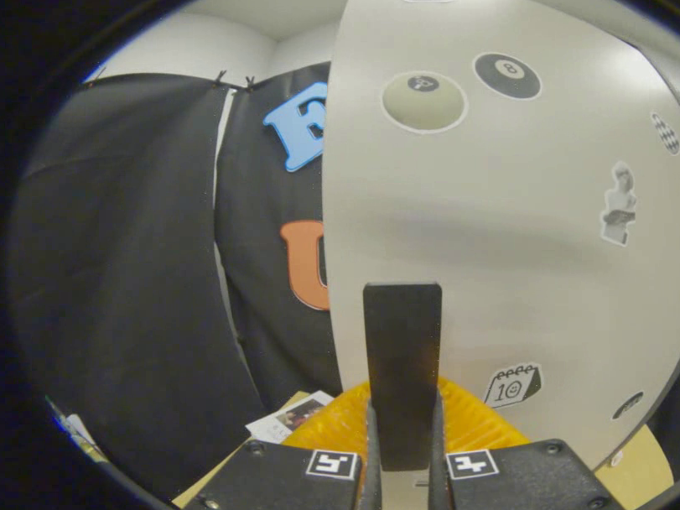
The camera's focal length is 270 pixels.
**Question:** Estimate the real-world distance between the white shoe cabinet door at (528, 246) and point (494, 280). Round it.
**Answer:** Approx. 4 centimeters.

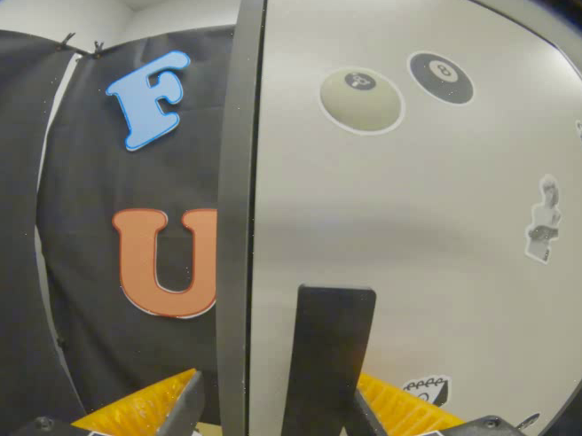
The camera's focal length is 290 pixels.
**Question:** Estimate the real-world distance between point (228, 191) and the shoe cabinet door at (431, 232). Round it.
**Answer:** Approx. 11 centimeters.

